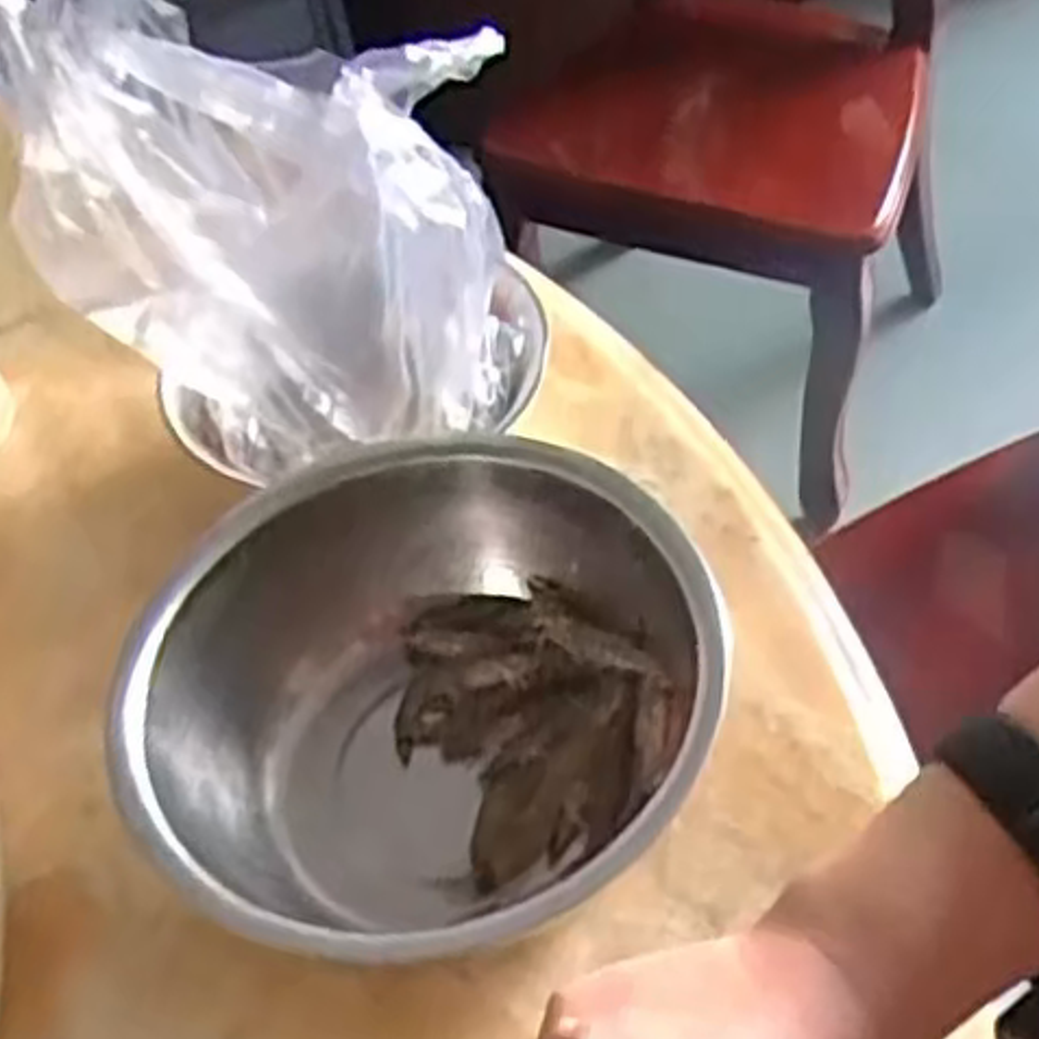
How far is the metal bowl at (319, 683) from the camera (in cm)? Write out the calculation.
Edge pixels: (113, 698), (726, 698)
True span ≈ 23.1 cm
Span in the image = 726 − 113 = 613 px
Focal length ≈ 1330 px
Distance = focal length × true span ÷ span in the image = 1330 × 23.1 ÷ 613 = 50.1 cm
